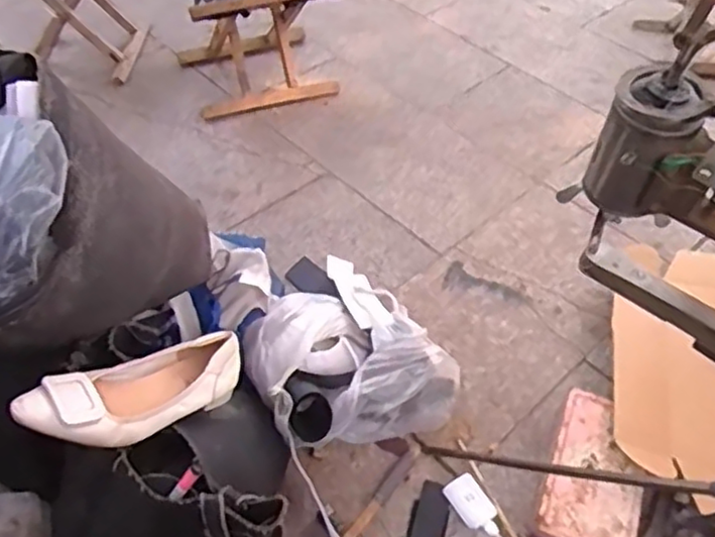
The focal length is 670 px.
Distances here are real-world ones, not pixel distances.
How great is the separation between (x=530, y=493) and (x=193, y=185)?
2.764ft

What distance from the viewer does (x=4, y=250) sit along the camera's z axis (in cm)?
62.6

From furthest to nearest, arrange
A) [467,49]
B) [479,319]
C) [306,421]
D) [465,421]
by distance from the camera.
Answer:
[467,49] > [479,319] > [465,421] > [306,421]

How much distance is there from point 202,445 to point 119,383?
115 mm

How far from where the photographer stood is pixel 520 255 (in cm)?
118.2

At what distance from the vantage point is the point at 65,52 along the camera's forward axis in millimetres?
1833

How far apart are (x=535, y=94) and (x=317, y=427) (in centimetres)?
95.3

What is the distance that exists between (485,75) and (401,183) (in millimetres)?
394

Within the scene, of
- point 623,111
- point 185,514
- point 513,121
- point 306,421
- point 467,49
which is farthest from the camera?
point 467,49

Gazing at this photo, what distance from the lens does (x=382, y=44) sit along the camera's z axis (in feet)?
5.272

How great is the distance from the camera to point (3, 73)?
75.9cm

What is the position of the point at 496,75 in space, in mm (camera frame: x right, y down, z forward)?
(313, -435, 1510)

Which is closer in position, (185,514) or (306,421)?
(185,514)

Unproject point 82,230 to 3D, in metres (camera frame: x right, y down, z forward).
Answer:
(-0.281, -0.039, 0.677)

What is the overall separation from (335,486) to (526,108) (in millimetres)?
916

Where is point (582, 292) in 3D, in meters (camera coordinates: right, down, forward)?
(0.376, 0.039, 1.131)

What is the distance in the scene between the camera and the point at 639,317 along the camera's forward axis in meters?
1.100

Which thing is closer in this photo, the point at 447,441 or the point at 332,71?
the point at 447,441

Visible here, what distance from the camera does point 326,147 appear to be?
1360mm

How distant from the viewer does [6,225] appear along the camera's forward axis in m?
0.622

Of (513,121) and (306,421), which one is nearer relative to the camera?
(306,421)

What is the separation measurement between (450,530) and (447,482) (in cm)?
6.5

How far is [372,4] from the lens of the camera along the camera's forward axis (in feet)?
5.685
